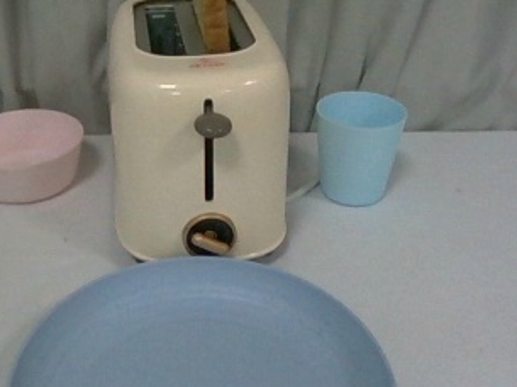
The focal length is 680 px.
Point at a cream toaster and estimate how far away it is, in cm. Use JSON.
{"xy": [200, 117], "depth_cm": 44.4}
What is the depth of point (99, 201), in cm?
62.2
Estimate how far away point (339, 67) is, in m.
0.661
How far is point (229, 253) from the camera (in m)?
0.508
